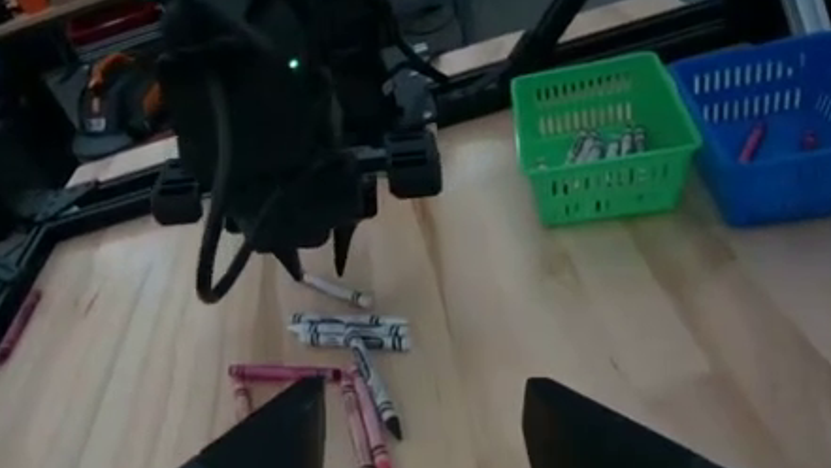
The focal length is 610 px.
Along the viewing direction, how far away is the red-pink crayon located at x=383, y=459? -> about 33.0 cm
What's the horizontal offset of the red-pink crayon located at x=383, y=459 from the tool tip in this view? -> 0.9 cm to the left
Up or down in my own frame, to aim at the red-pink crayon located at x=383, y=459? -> down
